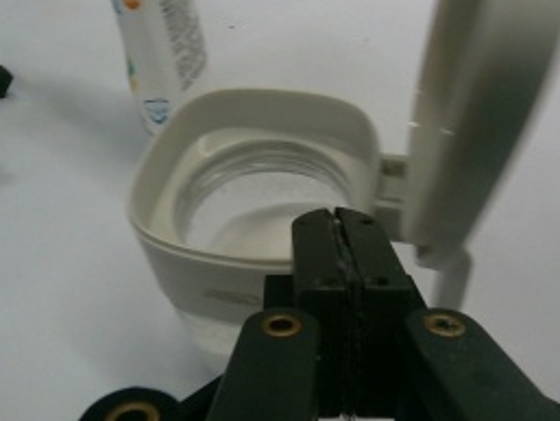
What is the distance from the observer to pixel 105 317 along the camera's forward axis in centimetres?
23.5

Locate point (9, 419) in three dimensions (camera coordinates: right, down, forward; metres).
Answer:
(-0.118, 0.092, 0.206)

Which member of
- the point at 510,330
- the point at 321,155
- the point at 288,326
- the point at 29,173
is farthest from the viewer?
the point at 29,173

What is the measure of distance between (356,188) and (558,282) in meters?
0.14

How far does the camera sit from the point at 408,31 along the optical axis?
37.9 cm

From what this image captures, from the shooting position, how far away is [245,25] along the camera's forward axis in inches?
15.82

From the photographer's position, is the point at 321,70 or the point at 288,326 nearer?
the point at 288,326

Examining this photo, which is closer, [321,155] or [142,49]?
[321,155]

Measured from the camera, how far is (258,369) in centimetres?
6.2

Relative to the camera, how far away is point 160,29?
0.745 feet

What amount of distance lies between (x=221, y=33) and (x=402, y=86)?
15.8cm

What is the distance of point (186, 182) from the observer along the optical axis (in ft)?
0.57

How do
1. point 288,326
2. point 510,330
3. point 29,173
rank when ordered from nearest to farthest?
point 288,326 < point 510,330 < point 29,173

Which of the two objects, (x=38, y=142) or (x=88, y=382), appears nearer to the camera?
(x=88, y=382)

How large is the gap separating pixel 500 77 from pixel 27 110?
1.154ft

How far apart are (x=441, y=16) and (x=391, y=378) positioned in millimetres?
106

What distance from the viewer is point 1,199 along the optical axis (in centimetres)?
29.2

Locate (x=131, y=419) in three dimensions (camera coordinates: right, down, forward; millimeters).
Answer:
(-18, 26, 57)

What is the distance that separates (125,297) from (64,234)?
61 millimetres

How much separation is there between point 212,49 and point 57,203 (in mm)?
175

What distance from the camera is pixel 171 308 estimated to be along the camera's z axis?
0.774 ft

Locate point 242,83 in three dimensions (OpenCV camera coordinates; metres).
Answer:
(-0.027, -0.092, 0.349)

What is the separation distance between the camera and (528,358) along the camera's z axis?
206 mm
